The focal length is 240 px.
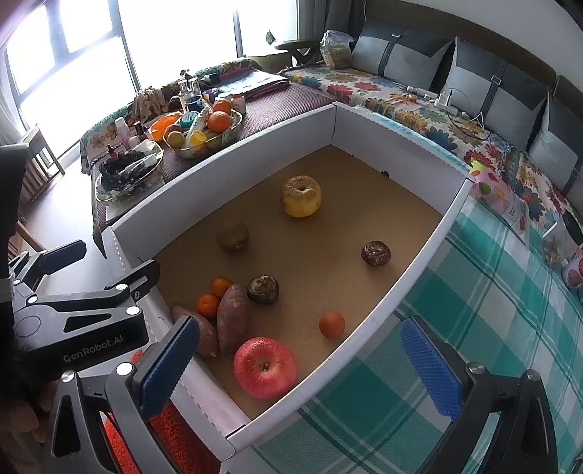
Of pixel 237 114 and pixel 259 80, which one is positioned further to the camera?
pixel 259 80

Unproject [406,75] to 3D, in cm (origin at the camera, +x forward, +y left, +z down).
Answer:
(96.4, -61.1, -88.6)

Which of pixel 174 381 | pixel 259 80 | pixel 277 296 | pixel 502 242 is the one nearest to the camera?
pixel 174 381

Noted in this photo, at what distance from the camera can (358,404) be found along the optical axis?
0.720ft

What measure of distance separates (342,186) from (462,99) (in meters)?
1.04

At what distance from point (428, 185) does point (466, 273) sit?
6.54 inches

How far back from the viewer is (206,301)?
0.27m

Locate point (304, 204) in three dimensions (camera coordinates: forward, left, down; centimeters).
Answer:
(33.7, -1.9, -4.6)

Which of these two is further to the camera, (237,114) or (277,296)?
(237,114)

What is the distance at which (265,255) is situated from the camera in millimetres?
334

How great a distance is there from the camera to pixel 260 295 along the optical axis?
0.914 feet

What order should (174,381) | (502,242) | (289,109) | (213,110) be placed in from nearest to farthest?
1. (174,381)
2. (502,242)
3. (213,110)
4. (289,109)

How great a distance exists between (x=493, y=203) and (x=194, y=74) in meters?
1.31

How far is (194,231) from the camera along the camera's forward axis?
362 mm

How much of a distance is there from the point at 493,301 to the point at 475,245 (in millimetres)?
110

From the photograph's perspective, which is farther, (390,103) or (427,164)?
(390,103)

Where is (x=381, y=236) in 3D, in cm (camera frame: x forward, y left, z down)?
(34.9, -13.9, -0.2)

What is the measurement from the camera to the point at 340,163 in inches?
17.66

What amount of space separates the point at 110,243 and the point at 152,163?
0.37 m

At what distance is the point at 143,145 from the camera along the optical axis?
0.58 metres

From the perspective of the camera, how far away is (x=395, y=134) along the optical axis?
36.2cm

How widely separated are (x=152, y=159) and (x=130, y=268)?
1.341 feet

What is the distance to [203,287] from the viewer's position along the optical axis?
0.31 meters
